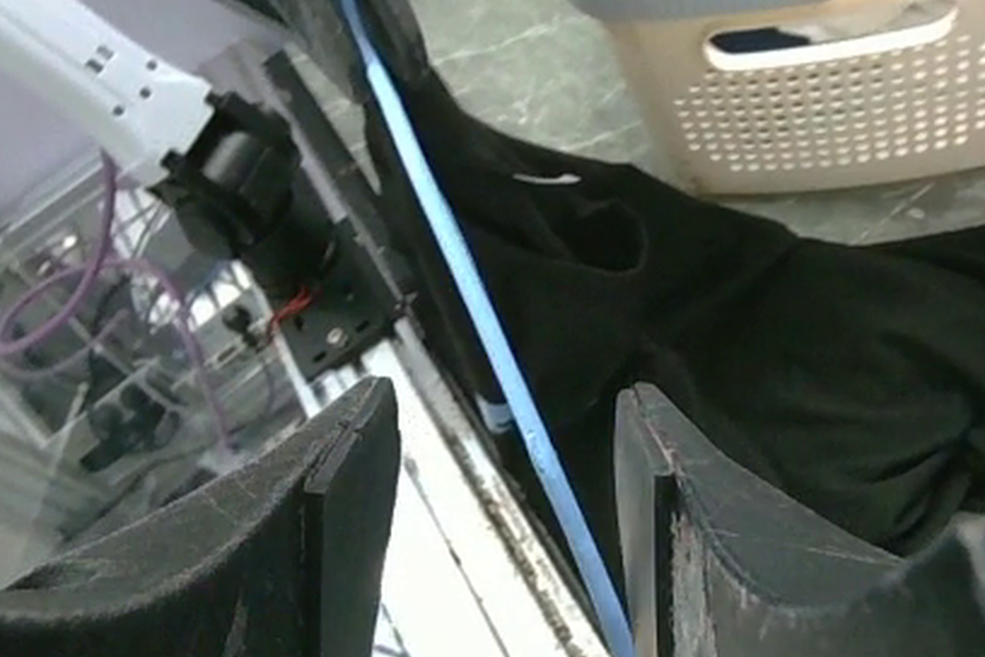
Input: please estimate depth for the perforated laundry basket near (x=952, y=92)
Tell me briefly.
Output: About 0.487 metres.
Input: Relative to the TCP, is the perforated laundry basket off to the right?
Output: yes
